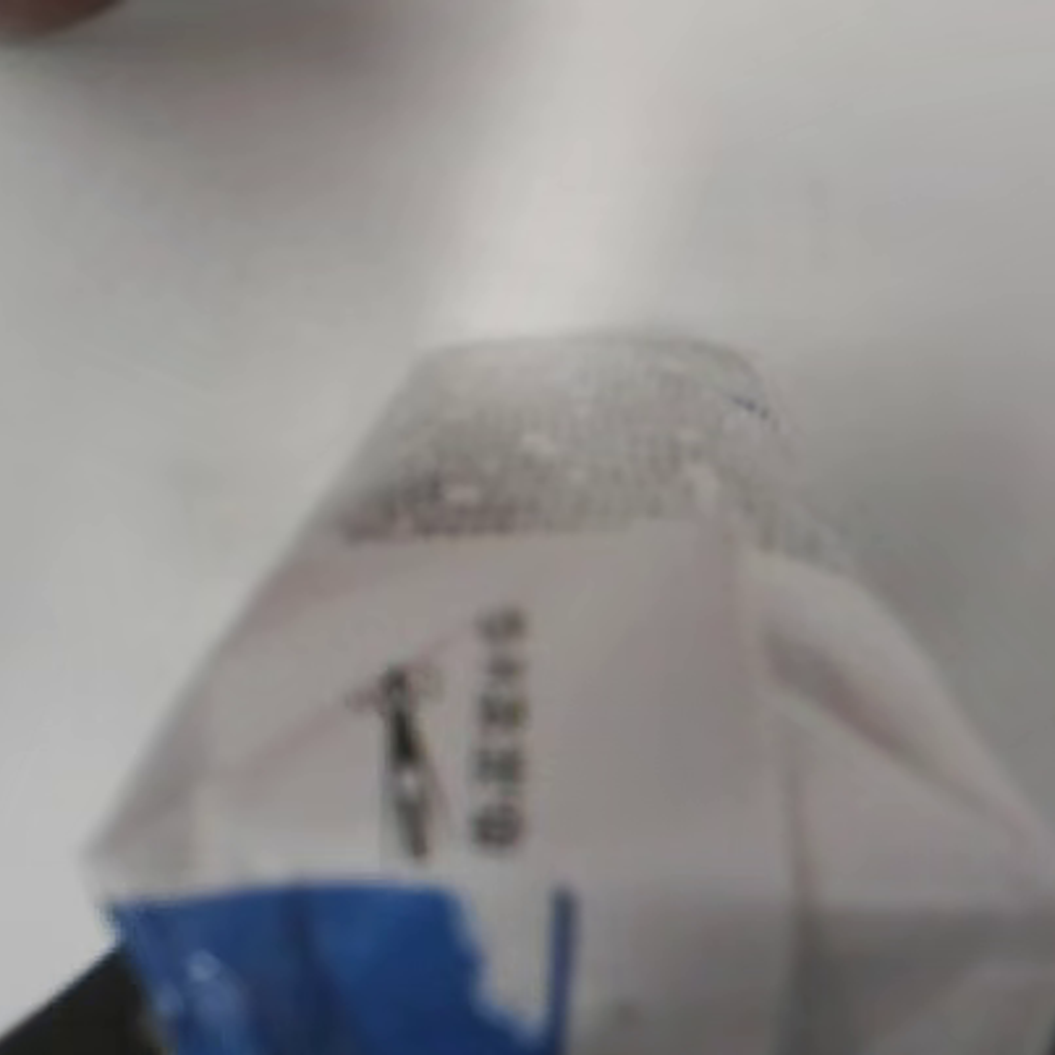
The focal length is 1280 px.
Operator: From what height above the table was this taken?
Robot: Approximately 14.1 centimetres
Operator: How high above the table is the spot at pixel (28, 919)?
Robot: Approximately 0.0 centimetres
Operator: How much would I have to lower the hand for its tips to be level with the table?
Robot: Approximately 3.6 centimetres
